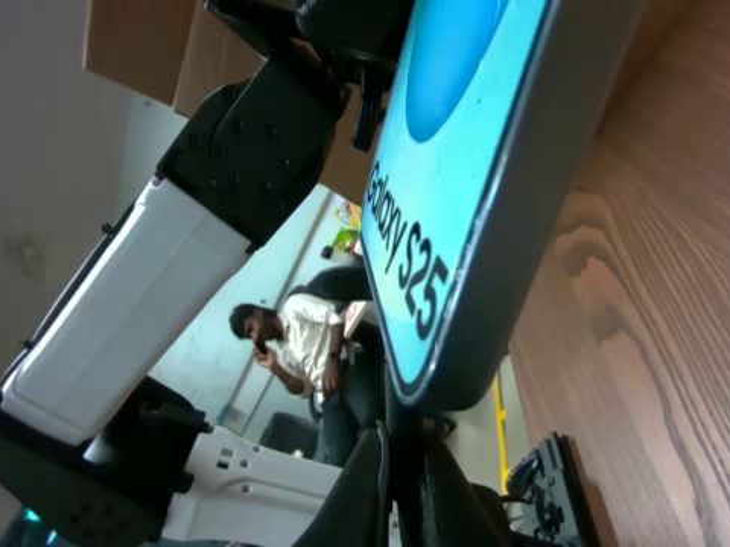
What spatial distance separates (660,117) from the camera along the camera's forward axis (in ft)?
1.902

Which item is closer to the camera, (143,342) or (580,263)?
(143,342)

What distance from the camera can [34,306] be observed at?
306.0 centimetres

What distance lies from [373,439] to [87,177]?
299.1cm

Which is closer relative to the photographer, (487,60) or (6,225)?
(487,60)

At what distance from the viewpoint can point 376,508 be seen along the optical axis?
65 millimetres

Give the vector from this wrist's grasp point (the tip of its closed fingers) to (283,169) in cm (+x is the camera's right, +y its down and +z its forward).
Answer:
(-4.3, -8.1, 12.6)

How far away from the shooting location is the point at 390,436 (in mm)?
88

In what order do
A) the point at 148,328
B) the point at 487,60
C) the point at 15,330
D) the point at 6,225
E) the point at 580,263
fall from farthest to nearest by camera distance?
the point at 15,330 → the point at 6,225 → the point at 580,263 → the point at 148,328 → the point at 487,60

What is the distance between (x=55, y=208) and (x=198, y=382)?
1.447 metres

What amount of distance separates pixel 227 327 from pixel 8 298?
122.7 cm

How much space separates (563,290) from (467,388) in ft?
2.105

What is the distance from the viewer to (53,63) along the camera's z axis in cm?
237.3

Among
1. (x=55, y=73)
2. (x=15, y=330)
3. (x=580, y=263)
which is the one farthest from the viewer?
(x=15, y=330)

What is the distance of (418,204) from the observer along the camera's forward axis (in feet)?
0.197

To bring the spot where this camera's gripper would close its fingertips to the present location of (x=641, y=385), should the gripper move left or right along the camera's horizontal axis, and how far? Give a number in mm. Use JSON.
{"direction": "right", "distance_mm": 258}

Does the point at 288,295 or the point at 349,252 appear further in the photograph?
the point at 288,295

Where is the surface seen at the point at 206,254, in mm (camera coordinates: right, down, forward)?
(-77, -9, 248)

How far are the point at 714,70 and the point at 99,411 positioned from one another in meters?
0.665

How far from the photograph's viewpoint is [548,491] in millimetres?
476

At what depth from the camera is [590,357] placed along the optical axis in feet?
1.750

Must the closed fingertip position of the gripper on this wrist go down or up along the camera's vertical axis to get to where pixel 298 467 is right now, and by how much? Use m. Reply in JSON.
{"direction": "down", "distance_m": 0.109}

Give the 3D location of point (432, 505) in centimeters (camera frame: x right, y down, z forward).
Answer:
(0.9, 3.0, 6.4)

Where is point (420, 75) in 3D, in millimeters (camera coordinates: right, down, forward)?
(9, -31, 77)

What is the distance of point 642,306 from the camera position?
0.489 meters

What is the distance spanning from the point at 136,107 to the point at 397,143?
2.750m

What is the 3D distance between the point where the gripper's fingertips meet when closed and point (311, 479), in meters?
0.297
